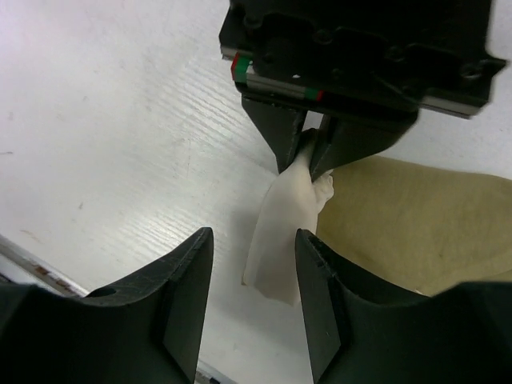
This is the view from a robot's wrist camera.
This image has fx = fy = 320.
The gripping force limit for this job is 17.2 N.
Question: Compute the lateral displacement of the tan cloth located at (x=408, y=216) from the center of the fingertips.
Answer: The side-to-side move that centers the gripper on the tan cloth located at (x=408, y=216) is 9.3 centimeters right.

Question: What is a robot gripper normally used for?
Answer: Grasping and moving objects

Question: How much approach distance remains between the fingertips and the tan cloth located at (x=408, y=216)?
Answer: The tan cloth located at (x=408, y=216) lies ahead of the gripper tips, along the gripper axis, by 2.5 centimeters.

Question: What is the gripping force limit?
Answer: The gripping force limit is 17.2 N.

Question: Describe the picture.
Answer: A black robot gripper pinches a piece of white fabric above a pale surface, next to a flat tan item, with two dark gripper fingers in the foreground.

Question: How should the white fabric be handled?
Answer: Pinch it gently and lift it slowly so it doesn't snag or slip.

